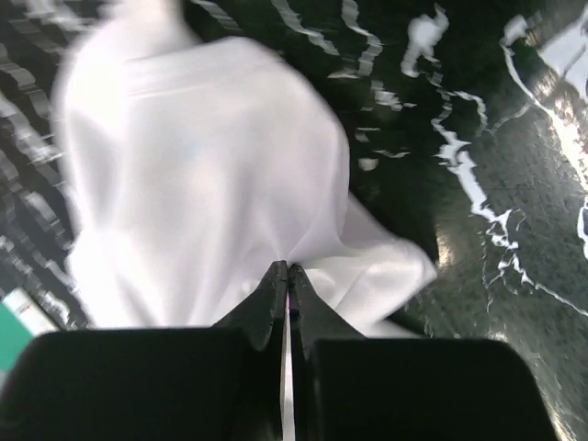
Of the point at <123, 38> and the point at <52, 186>, the camera is closer to the point at <123, 38>.
The distance between the camera and the point at <145, 32> comes out to 16.8 cm.
In this image, the depth of the point at <446, 160> is roughly 15.1 cm.
From where the picture was taken, the point at <261, 159> is about 16.9 cm away.
